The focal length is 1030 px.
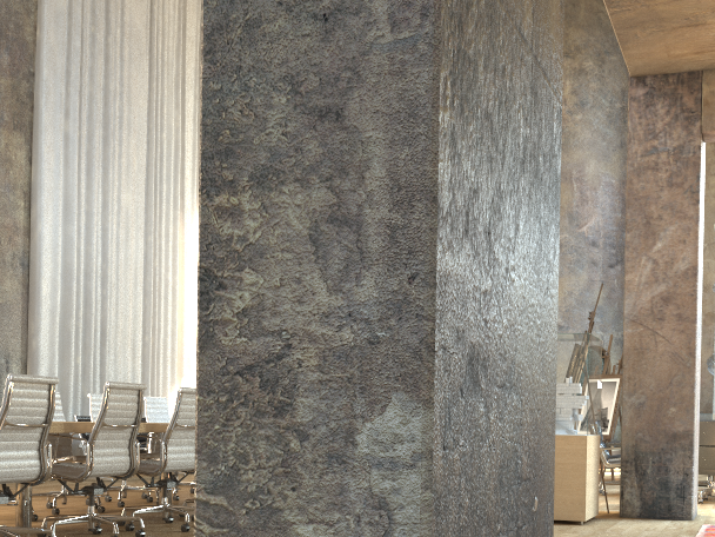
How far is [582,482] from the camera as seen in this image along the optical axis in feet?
26.7

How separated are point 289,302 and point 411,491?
0.39 metres

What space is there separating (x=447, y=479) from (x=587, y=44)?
23.3 m

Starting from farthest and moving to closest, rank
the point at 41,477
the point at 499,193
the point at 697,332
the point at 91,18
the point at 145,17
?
the point at 145,17, the point at 91,18, the point at 697,332, the point at 41,477, the point at 499,193

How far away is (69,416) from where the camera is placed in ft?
46.4

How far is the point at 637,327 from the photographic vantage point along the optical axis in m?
9.07

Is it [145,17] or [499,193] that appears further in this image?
[145,17]

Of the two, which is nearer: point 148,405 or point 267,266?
point 267,266

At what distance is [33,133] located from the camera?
1424cm

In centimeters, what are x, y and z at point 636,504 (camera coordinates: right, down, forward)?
(245, 205, 883)

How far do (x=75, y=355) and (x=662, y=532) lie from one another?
367 inches

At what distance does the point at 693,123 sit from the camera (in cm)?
918

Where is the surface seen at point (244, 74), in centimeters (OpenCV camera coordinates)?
(-20, -33, 189)

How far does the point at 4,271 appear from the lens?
44.3 ft

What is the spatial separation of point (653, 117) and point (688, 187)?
27.6 inches

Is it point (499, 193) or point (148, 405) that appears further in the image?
point (148, 405)

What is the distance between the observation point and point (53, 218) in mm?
14260

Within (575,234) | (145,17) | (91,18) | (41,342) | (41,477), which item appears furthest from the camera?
(575,234)

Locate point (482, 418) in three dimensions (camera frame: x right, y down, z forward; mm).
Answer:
(243, 289, 1984)

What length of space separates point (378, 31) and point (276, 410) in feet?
2.15

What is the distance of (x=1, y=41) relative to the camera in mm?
13841

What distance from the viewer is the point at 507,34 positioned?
2.23m

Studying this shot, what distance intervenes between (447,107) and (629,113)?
797 cm
